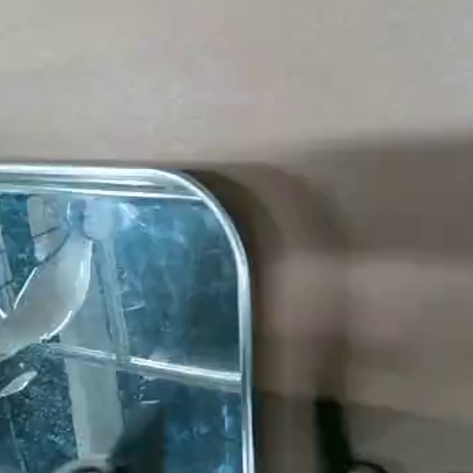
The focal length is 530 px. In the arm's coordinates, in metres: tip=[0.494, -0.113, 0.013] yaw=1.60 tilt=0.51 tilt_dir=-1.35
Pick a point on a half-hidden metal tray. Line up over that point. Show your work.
Half-hidden metal tray: pixel (21, 303)
Going straight down, the gripper lands at: (253, 410)
Error right in the picture ≈ -0.107 m
Error up in the picture ≈ 0.018 m
Picture right, in the arm's axes = (cos(yaw), sin(yaw)) = (cos(1.60), sin(1.60)) = (-0.029, 1.000)
Picture up, in the arm's axes = (-sin(yaw), cos(yaw)) = (-1.000, -0.029)
Move = error right · picture right + error up · picture up = -0.107 · (-0.029, 1.000) + 0.018 · (-1.000, -0.029) = (-0.015, -0.108) m
Goal = tip + move = (0.494, -0.113) + (-0.015, -0.108) = (0.479, -0.221) m
Distance to move = √((-0.015)² + (-0.108)²) = 0.109 m
Lined up before the move (within 0.02 m)? 0.109 ≥ 0.02, so no
